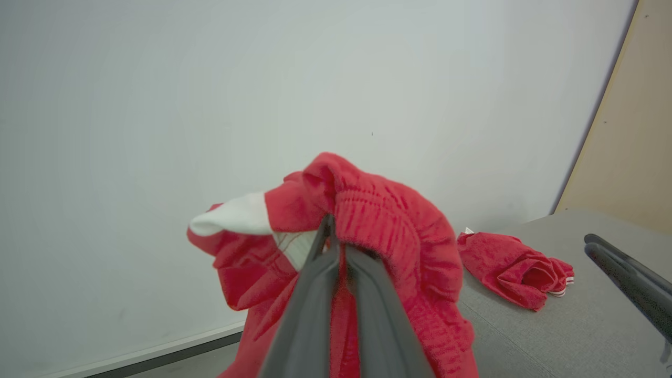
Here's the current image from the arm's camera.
1. how far away is the spot at (272, 142) from the camera in this shot
[inches]
Its depth is about 22.3 inches.
2. Give me the direct distance from the grey seat located at (567, 321) to the spot at (502, 75). [inches]
Somewhere around 30.1 inches.
3. distance from camera to the grey seat located at (567, 321) (inches)?
17.5 inches, roughly.
4. At what distance from the camera does the spot at (70, 244) appear (inches)?
That's 17.8 inches.
